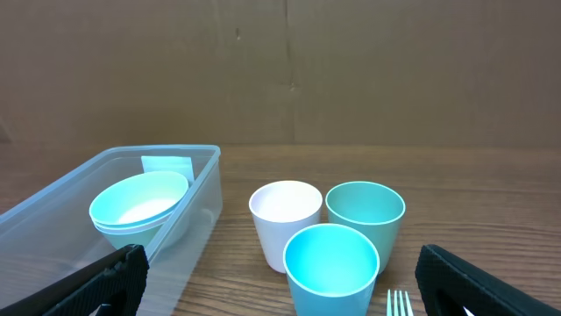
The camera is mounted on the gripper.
Relative to the gripper, how far over to the left or right is the container @ (53, 242)?
(1) right: 0.263 m
(2) left: 0.263 m
=> 2
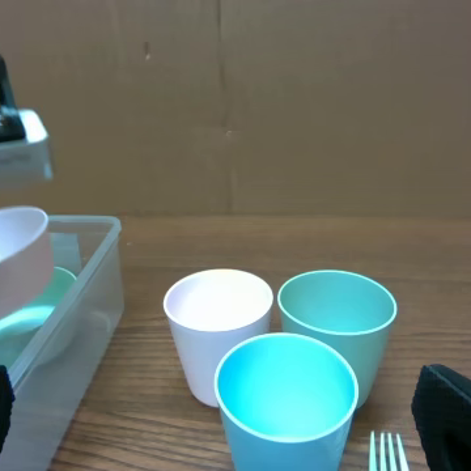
Relative to the gripper, how far over to the left or right is the fork?
(1) right: 0.126 m
(2) left: 0.126 m
=> 1
